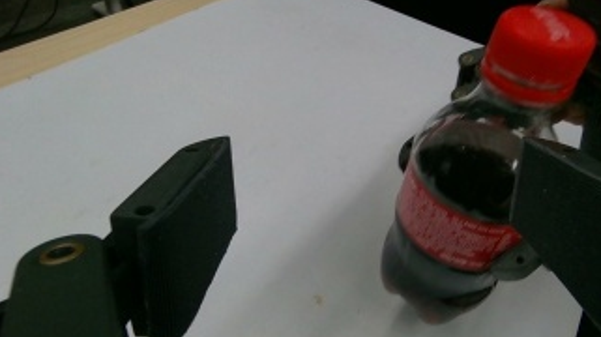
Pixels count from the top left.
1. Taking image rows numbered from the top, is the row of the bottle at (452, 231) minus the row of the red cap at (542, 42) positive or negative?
positive
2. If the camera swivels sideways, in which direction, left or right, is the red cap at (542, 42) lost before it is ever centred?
left
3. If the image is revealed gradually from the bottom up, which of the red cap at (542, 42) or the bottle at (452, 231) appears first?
the bottle
